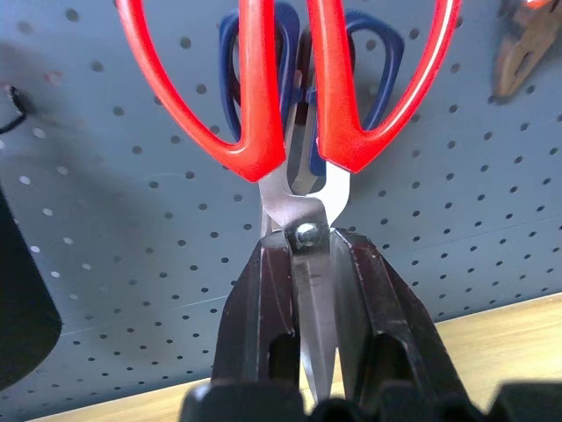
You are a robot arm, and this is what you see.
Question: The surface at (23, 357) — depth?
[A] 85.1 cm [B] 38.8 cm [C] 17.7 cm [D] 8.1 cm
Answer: [C]

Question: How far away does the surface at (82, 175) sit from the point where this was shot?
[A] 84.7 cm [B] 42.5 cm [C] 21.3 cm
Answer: [C]

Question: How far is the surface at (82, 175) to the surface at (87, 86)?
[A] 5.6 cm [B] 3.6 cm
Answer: [A]

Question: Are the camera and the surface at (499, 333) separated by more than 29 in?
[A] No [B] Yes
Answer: [A]

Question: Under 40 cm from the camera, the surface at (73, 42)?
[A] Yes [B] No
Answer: [A]

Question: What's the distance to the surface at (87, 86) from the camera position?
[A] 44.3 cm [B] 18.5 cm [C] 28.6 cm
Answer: [B]

